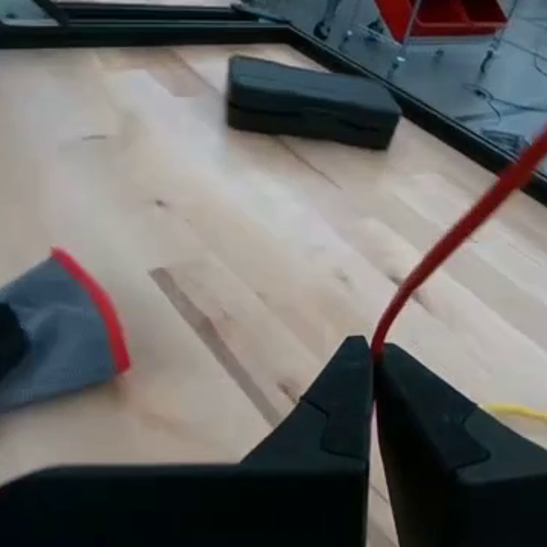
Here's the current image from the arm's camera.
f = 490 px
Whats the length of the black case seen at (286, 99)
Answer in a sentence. Taking its longest dimension, the black case seen at (286, 99) measures about 0.156 meters.
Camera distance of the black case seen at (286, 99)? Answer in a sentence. The z-distance from the camera to the black case seen at (286, 99) is 0.426 meters.
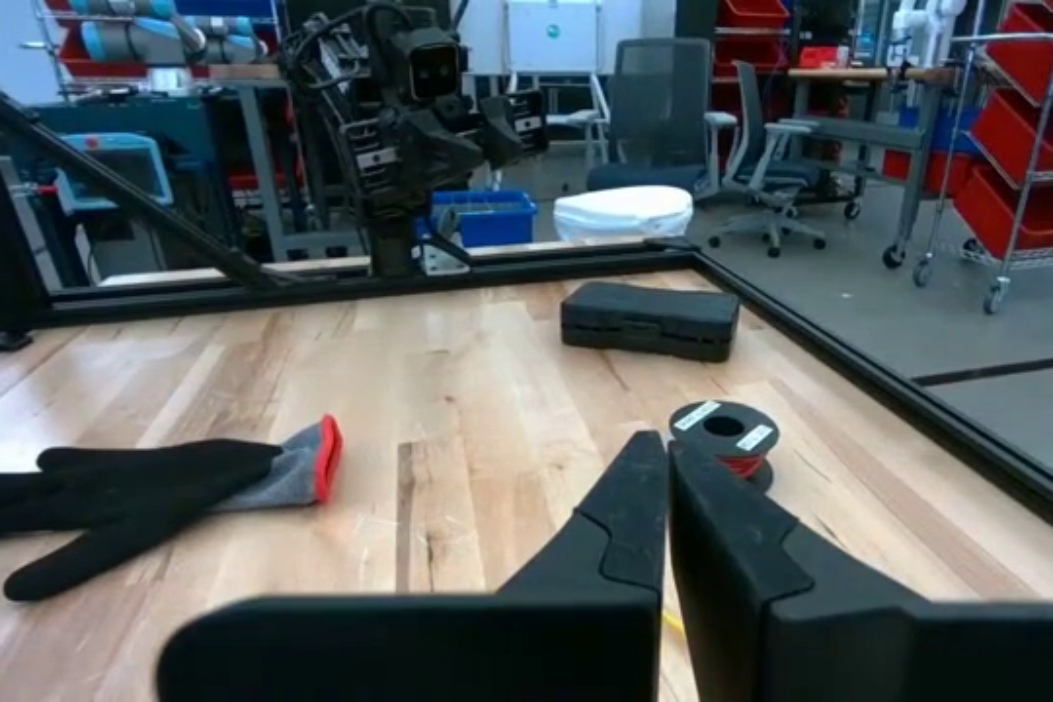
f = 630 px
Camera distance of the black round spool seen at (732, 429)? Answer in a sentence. The z-distance from the camera to the black round spool seen at (732, 429) is 0.398 meters.
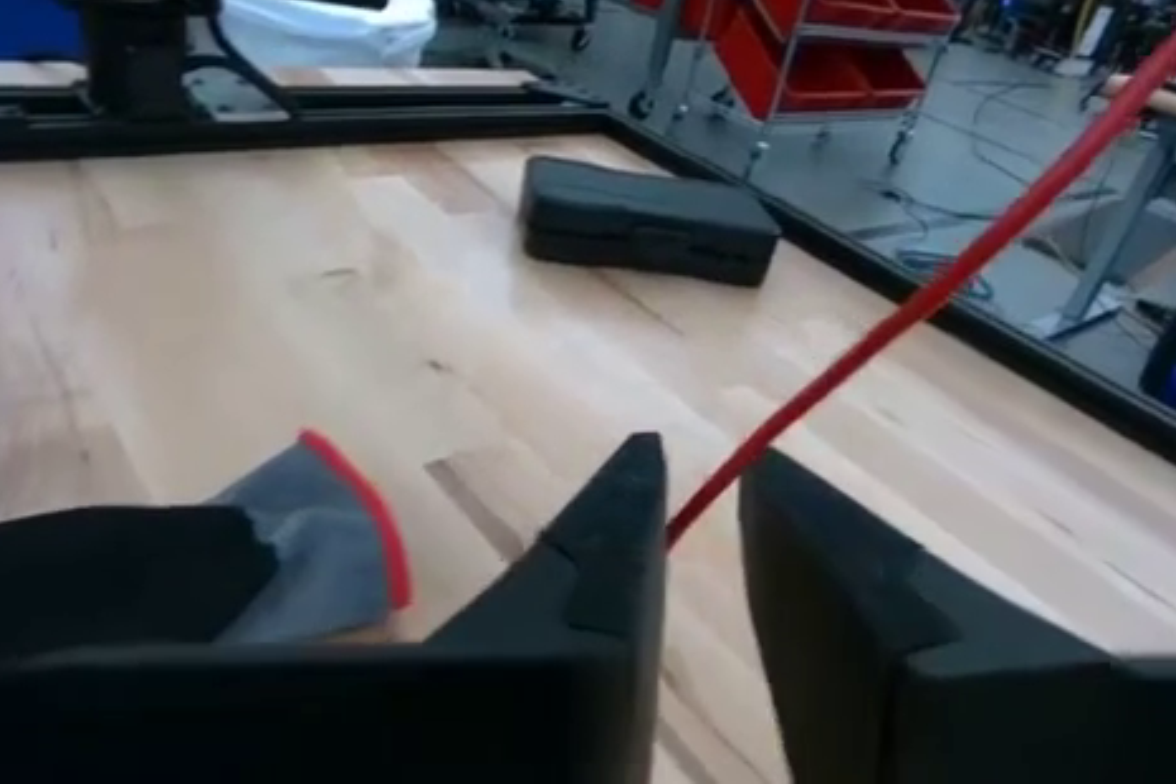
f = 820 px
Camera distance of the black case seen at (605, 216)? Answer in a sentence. The z-distance from the camera to the black case seen at (605, 216) is 0.489 meters.
